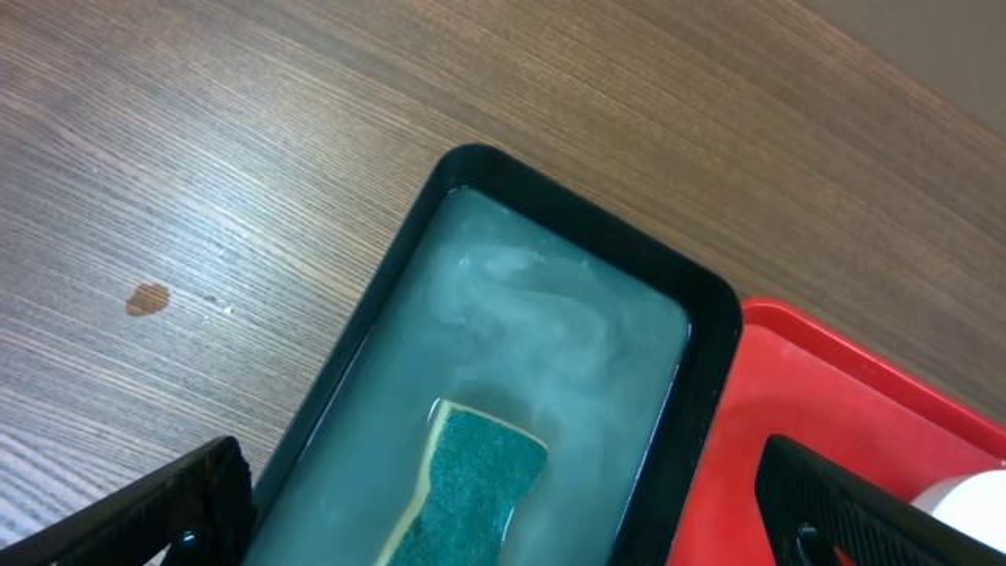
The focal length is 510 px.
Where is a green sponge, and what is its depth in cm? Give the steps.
Position in the image: (483, 456)
Edges: (417, 484), (508, 518)
Size in the image = √((508 - 417)² + (518 - 484)²) = 97 px
True size ≈ 4.7 cm
Distance = focal length · true size / size in the image = 510 · 4.7 / 97 = 24.7 cm
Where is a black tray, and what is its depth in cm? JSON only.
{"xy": [477, 167], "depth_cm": 27.5}
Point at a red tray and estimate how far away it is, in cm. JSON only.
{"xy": [815, 390], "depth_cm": 32.6}
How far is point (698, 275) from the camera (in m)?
0.28
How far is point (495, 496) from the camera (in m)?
0.24
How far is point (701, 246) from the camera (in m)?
0.33
